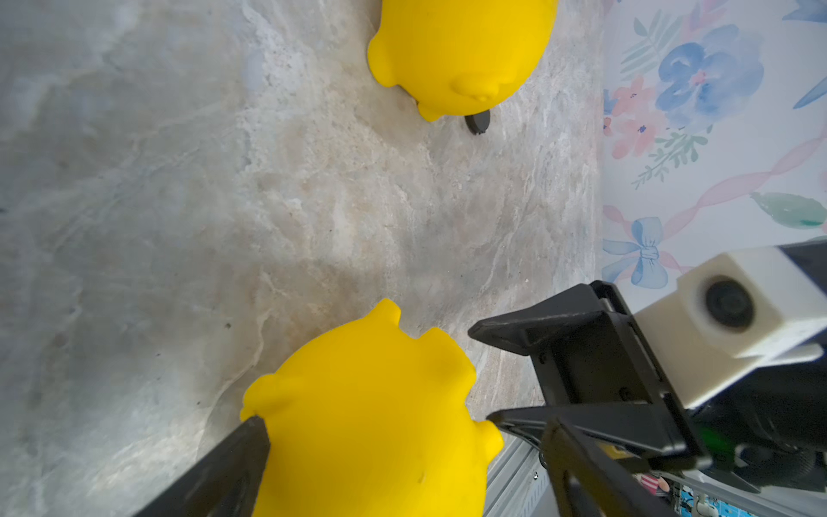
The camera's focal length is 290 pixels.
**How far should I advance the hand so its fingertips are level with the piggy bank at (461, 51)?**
117 millimeters.

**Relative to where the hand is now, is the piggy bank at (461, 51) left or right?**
Right.

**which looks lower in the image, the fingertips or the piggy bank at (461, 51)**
The fingertips.

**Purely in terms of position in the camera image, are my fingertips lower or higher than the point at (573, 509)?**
Higher.

